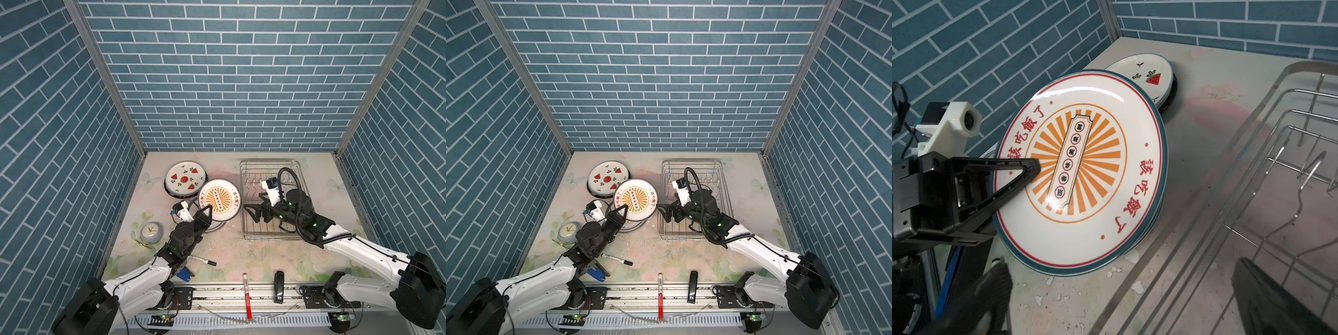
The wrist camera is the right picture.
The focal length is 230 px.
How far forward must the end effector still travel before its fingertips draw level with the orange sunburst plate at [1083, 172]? about 12.0 cm
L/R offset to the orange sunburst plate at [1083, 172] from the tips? left: 3.0 cm
